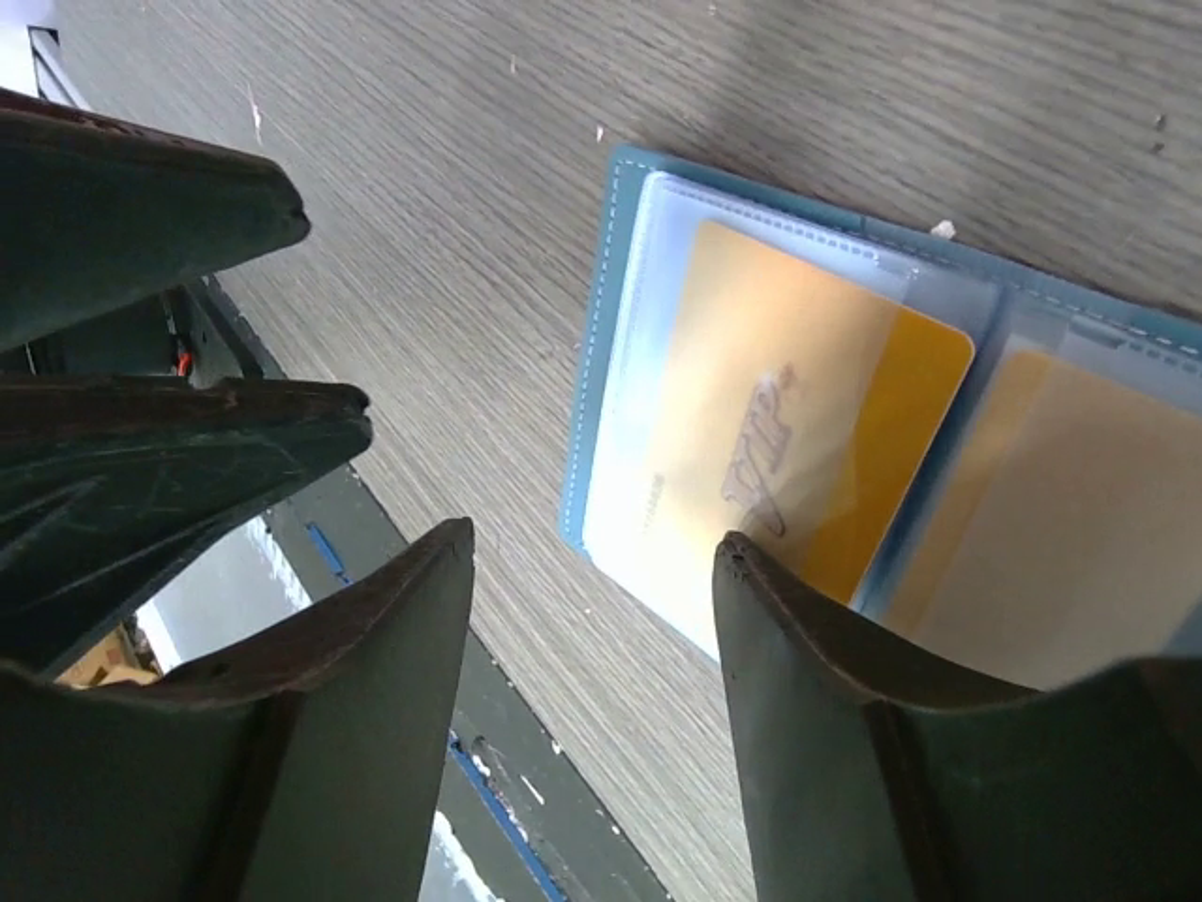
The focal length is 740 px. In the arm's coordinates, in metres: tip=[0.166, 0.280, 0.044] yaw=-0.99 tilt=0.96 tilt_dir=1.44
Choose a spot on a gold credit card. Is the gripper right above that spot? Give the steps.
Gold credit card: pixel (808, 389)
Spot straight below the gripper: (660, 512)
Error right in the image: about 0.035 m
Error up in the image: about 0.035 m
Image right, in the arm's axes = (cos(yaw), sin(yaw)) = (cos(-0.99), sin(-0.99)) = (0.549, -0.836)
Image up, in the arm's axes = (-sin(yaw), cos(yaw)) = (0.836, 0.549)
Move = error right * image right + error up * image up = 0.035 * (0.549, -0.836) + 0.035 * (0.836, 0.549) = (0.048, -0.010) m
Goal = tip + move = (0.166, 0.280) + (0.048, -0.010) = (0.214, 0.270) m
Distance to move = sqrt(0.048^2 + (-0.010)^2) = 0.049 m
Lined up (within 0.02 m)? 0.049 >= 0.02, so no
